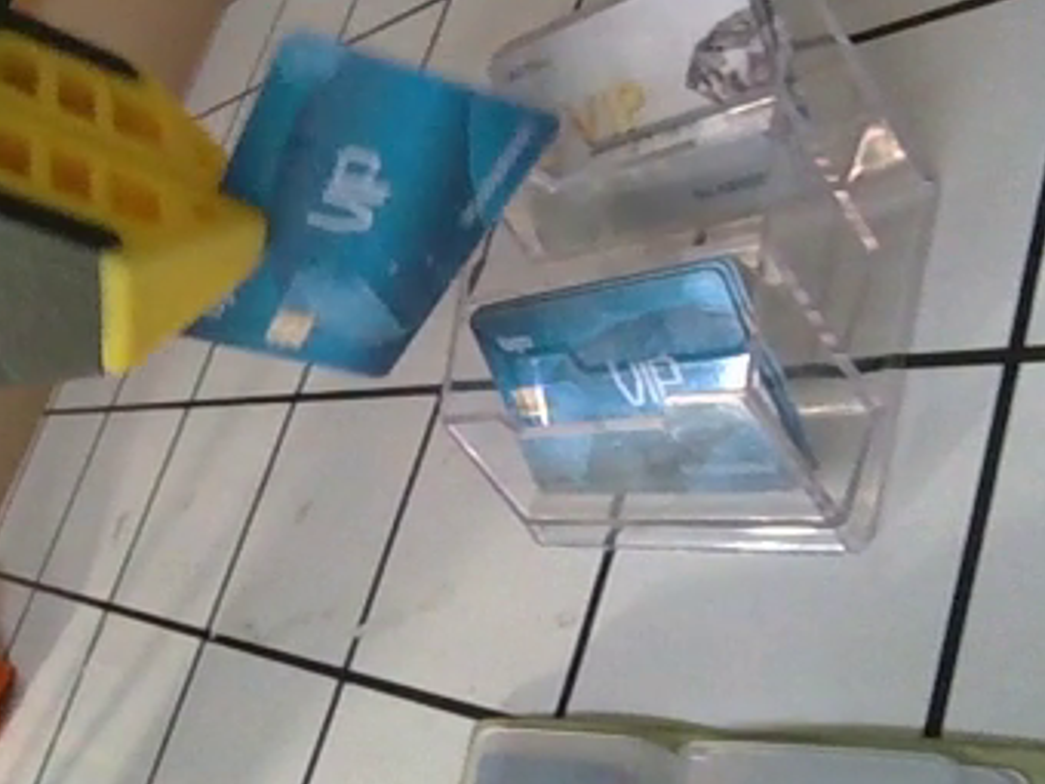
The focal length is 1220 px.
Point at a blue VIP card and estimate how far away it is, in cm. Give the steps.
Location: (376, 164)
Edges: (226, 175), (467, 257)
Span in the image = sqrt((467 - 226)^2 + (257 - 175)^2) = 255 px
Actual span ≈ 5.0 cm
Distance from the camera = focal length * actual span / span in the image = 1220 * 5.0 / 255 = 23.9 cm
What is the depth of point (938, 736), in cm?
23.0
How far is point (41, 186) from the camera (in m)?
0.20
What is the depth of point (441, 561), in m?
0.37
